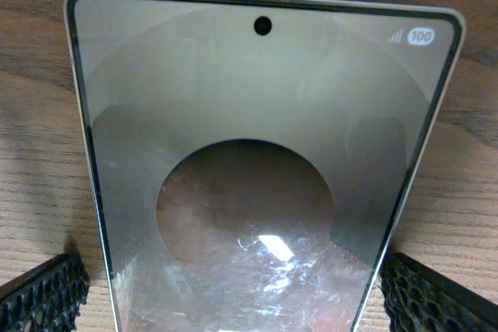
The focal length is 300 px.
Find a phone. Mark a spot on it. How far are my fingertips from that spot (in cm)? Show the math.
Where the fingertips would meet: pixel (228, 272), depth ≈ 9.5 cm
Phone: pixel (260, 101), depth ≈ 6.8 cm
Ahead = object depth - fingertip depth = 6.8 - 9.5 = -2.7 cm
Right of the fingertips ≈ 0.8 cm
Down from the fingertips ≈ -4.8 cm
Distance = √(ahead² + right² + down²) = √((-2.7)² + 0.8² + (-4.8)²) = 5.6 cm
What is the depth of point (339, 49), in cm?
6.3
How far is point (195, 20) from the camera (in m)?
0.061
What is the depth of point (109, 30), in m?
0.062
